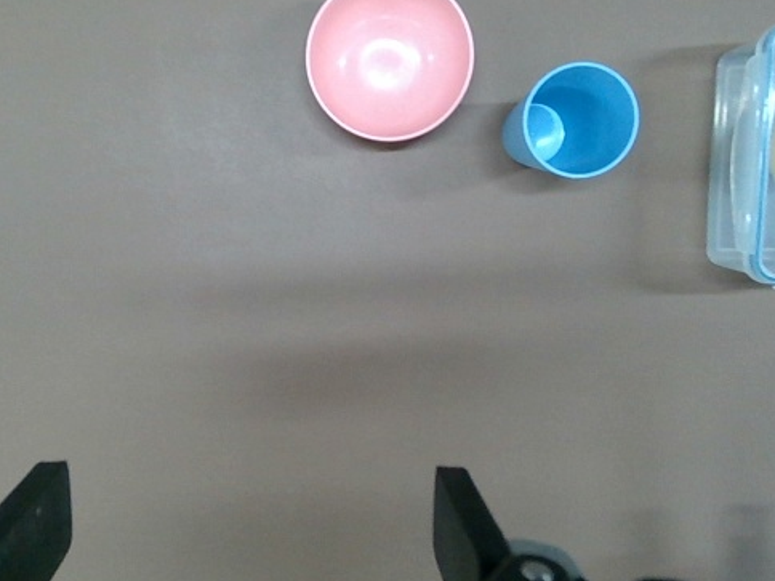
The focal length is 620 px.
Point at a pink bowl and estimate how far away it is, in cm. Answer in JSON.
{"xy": [388, 50], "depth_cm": 53.8}
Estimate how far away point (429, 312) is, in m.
0.570
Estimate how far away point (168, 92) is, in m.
0.562
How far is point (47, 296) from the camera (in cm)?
58.4
